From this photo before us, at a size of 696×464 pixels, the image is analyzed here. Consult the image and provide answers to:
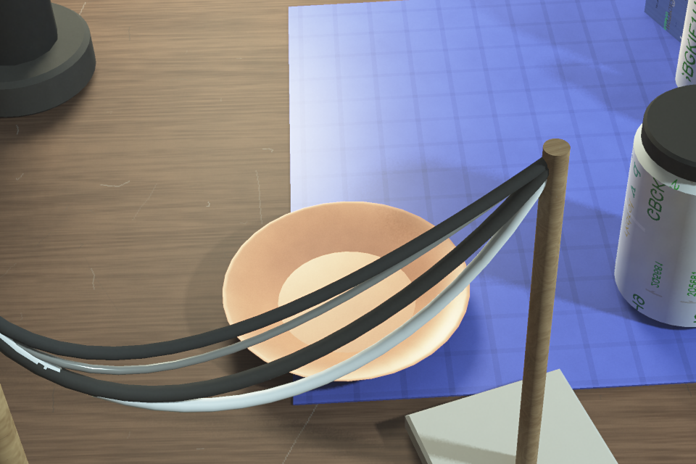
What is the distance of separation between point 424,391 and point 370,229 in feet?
0.458

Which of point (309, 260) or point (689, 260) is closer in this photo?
point (689, 260)

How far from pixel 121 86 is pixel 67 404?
328 millimetres

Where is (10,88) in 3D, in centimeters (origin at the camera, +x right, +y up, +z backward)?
(-26.2, 11.1, -99.8)

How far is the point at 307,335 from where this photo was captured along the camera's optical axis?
2.747ft

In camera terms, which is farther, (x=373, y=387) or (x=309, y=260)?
(x=309, y=260)

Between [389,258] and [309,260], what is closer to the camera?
[389,258]

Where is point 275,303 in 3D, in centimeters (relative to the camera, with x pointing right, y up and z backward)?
(-4.8, -4.8, -85.8)

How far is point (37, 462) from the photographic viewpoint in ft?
2.554

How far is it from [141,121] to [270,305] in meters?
0.237

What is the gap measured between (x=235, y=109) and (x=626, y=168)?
0.306 metres

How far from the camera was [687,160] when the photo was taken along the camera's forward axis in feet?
2.442

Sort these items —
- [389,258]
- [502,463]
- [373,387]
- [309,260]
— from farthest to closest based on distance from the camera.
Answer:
[309,260] > [373,387] > [502,463] > [389,258]

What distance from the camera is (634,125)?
984mm

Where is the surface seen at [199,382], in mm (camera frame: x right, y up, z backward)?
(-69, -70, -602)

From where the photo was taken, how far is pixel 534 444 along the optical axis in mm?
719

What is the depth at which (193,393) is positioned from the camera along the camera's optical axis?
1.963ft

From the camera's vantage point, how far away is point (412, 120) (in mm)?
998

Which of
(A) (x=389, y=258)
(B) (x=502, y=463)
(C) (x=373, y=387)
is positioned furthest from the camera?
(C) (x=373, y=387)

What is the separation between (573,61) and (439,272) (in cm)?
49.1

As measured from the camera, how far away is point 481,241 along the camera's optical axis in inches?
23.44

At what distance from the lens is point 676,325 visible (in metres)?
0.828

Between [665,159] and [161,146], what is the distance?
40.6cm
